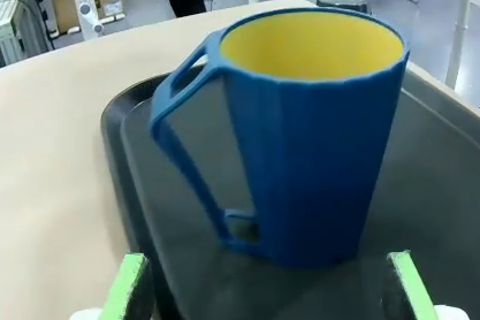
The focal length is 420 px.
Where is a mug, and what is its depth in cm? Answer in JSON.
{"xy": [335, 96], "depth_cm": 14.6}
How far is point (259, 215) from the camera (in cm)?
20.6
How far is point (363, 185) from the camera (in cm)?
18.7
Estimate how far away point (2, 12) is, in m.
1.229
